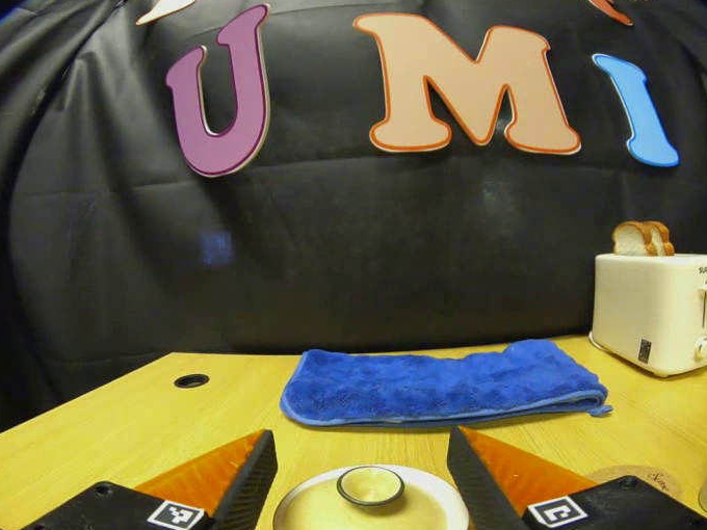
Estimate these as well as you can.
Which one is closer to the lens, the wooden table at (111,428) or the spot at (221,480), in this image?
the spot at (221,480)
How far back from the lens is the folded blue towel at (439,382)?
about 29.5 cm
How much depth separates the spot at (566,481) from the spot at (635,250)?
about 25.6 cm
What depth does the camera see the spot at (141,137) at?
about 49.4 cm
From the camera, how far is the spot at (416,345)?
about 49.2 cm
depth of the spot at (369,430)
about 26.9 cm
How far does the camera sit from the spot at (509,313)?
about 46.4 cm
